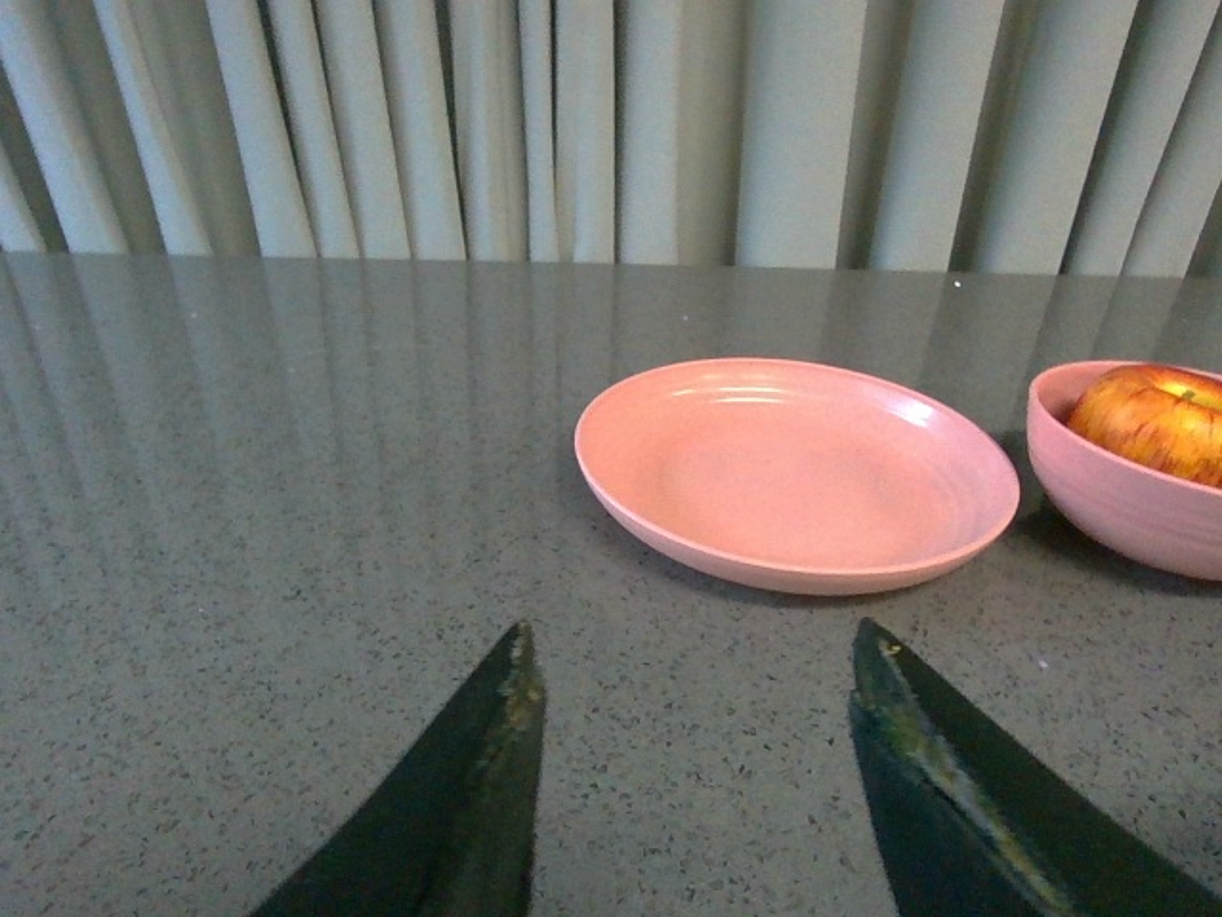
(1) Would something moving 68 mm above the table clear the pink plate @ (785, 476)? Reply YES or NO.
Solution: YES
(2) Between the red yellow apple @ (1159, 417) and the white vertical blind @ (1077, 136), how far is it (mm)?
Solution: About 475 mm.
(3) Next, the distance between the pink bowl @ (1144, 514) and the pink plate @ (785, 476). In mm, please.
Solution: Roughly 141 mm in a straight line.
